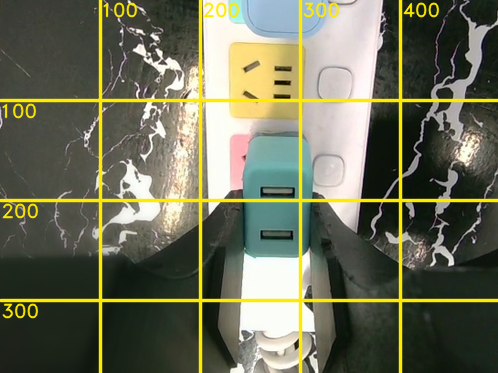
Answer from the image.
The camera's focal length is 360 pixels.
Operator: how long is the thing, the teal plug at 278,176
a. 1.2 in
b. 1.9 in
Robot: b. 1.9 in
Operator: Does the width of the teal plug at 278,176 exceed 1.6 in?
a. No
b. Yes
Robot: a. No
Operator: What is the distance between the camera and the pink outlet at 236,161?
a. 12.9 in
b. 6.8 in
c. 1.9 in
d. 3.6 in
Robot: b. 6.8 in
